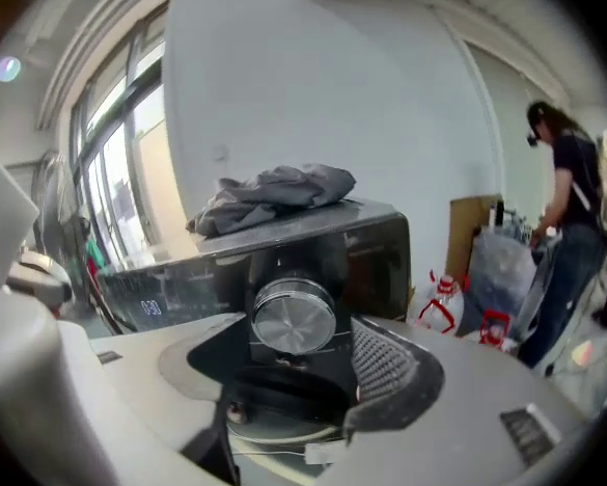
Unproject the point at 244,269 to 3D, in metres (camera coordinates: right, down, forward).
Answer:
(-0.046, 0.021, 0.116)

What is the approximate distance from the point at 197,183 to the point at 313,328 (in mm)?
1055

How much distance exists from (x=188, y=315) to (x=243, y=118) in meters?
0.95

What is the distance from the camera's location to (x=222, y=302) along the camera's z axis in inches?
4.89

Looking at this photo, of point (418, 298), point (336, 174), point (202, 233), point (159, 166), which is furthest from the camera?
point (159, 166)

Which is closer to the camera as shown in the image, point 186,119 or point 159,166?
point 186,119

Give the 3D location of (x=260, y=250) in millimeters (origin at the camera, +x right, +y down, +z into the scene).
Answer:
(-31, 6, 113)

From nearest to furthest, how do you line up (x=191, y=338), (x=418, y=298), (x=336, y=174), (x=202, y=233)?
1. (x=191, y=338)
2. (x=202, y=233)
3. (x=336, y=174)
4. (x=418, y=298)

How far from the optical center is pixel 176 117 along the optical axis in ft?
2.16

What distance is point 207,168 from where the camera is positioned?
778 millimetres

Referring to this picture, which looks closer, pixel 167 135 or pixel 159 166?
pixel 167 135

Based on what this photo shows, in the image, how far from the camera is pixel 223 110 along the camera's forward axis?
65.9 cm

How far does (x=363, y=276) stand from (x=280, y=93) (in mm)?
973

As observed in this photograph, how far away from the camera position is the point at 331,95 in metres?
0.62

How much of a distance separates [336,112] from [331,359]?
3.128ft

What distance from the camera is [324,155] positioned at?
2.409ft

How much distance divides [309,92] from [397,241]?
0.93 meters

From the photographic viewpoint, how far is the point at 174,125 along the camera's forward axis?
67.6 cm

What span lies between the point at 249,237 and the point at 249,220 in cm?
9.0

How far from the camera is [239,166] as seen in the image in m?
0.77

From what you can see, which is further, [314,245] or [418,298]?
[418,298]

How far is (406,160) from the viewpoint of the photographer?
2.338ft

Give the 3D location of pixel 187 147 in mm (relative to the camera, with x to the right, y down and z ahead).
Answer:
(-717, -586, 734)
